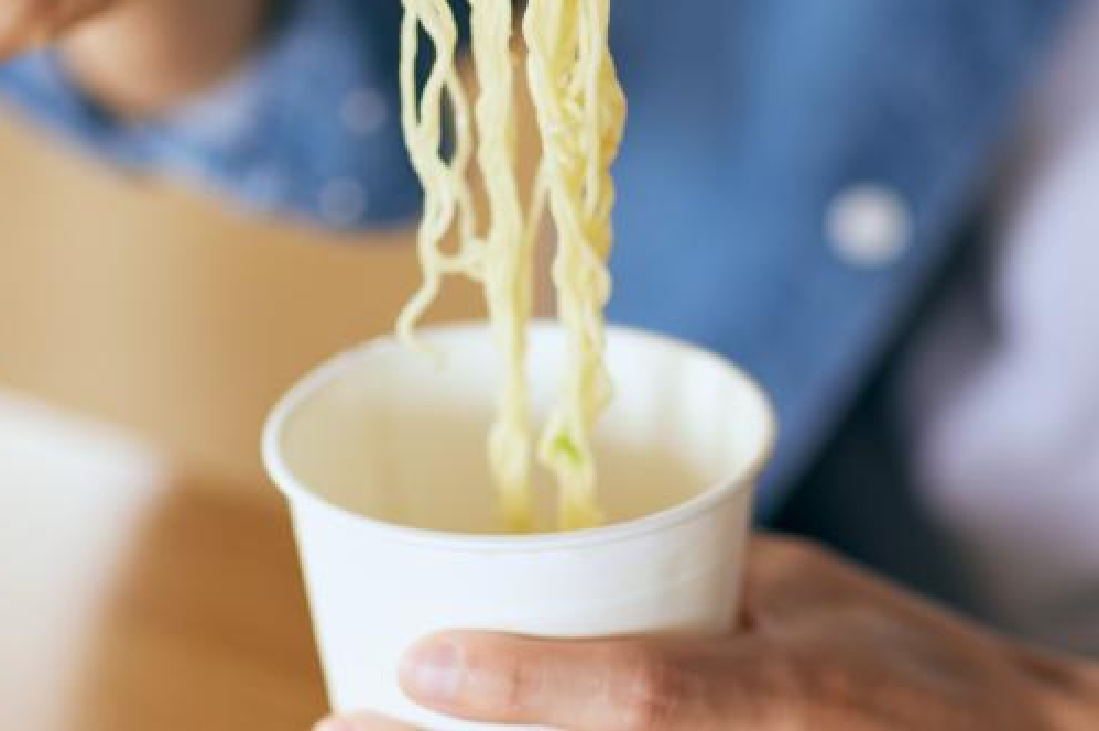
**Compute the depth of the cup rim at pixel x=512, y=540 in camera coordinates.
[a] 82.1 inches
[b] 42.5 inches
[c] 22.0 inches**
[c] 22.0 inches

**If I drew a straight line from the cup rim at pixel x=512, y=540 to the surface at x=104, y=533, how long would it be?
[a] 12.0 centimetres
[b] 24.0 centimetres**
[b] 24.0 centimetres

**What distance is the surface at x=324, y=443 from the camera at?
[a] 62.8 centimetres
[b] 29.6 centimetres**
[a] 62.8 centimetres

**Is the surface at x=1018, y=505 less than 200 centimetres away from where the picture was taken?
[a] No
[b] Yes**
[b] Yes

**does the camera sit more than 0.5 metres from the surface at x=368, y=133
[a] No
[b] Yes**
[b] Yes

